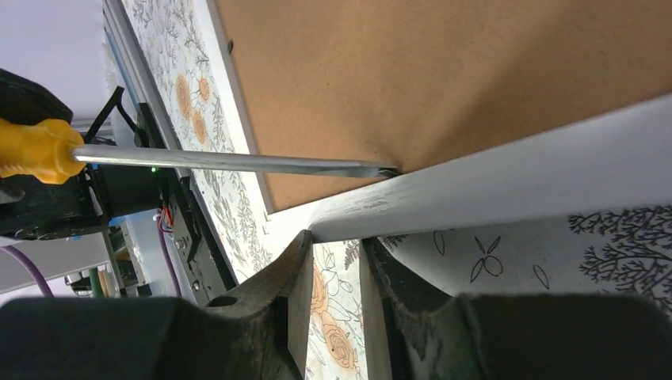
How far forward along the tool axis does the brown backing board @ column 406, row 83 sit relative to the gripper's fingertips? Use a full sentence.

The forward distance from the fingertips along the gripper's axis to the brown backing board @ column 406, row 83 is 0.024 m.

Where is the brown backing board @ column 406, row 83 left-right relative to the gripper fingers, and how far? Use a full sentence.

The lateral offset of the brown backing board @ column 406, row 83 from the gripper fingertips is 0.024 m right.

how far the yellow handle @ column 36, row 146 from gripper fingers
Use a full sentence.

From the fingertips, the distance to the yellow handle @ column 36, row 146 comes to 0.103 m.

